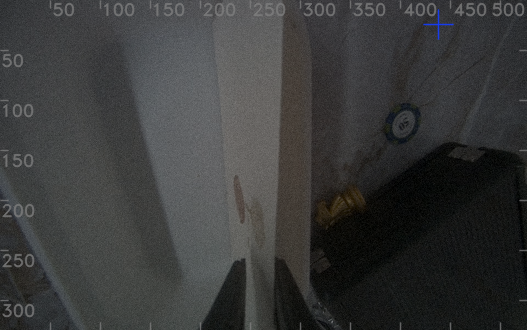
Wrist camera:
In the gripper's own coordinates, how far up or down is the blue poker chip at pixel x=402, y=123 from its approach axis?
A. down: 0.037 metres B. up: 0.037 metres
B. up: 0.037 metres
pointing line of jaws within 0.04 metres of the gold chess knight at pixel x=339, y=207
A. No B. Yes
A. No
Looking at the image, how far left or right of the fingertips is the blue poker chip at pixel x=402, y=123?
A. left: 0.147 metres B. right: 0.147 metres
B. right: 0.147 metres
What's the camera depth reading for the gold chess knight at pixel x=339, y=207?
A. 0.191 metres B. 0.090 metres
A. 0.191 metres
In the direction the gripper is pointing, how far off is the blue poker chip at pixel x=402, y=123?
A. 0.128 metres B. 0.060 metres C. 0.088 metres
A. 0.128 metres
